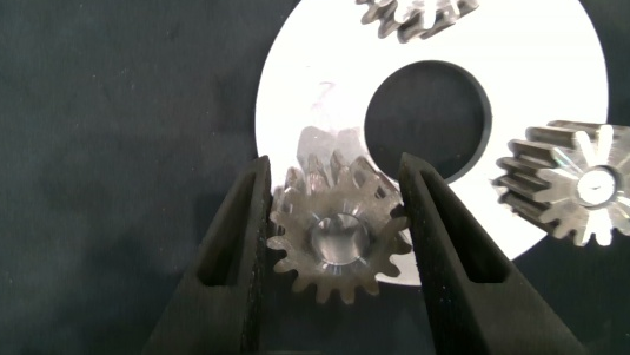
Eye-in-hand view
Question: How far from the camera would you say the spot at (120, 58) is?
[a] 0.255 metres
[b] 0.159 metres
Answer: b

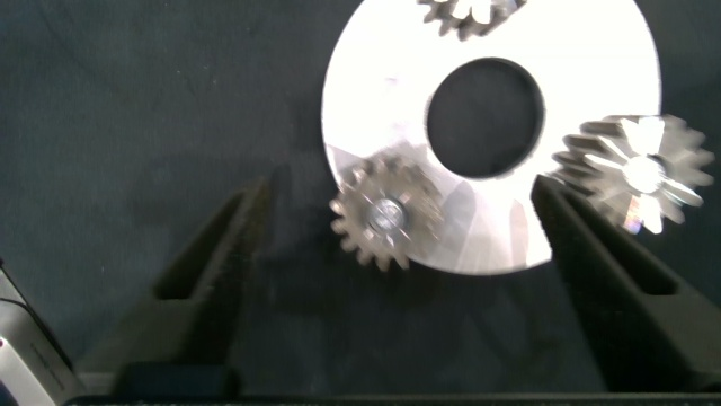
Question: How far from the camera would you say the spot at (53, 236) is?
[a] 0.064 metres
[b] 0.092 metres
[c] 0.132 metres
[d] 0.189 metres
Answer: d

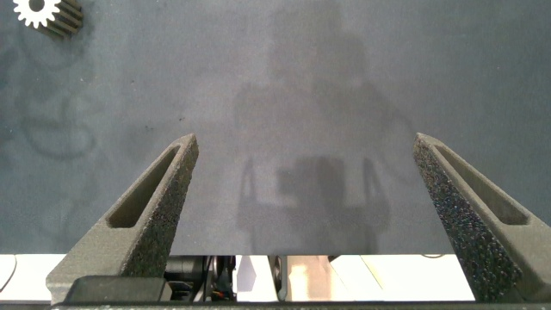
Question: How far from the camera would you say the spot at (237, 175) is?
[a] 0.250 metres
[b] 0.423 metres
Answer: a

